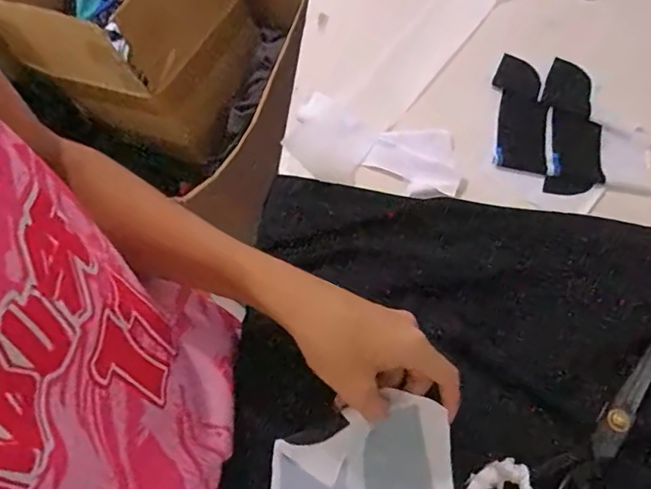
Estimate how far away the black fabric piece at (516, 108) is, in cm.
55.8
